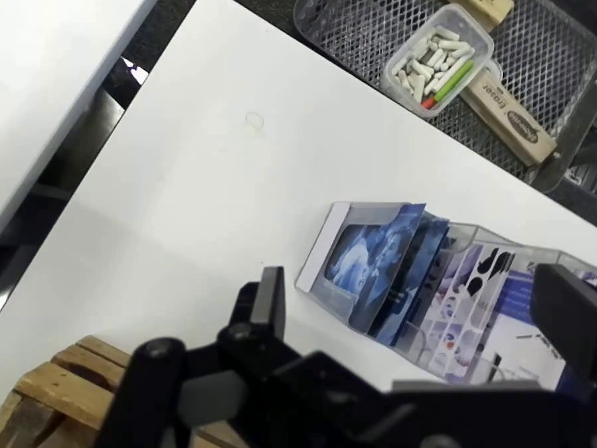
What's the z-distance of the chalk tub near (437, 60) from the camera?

Roughly 593 millimeters

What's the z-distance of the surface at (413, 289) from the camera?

Roughly 336 millimeters

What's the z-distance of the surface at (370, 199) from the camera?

Roughly 503 millimeters

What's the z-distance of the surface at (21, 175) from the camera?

Roughly 453 millimeters

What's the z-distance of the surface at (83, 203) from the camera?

Roughly 471 millimeters

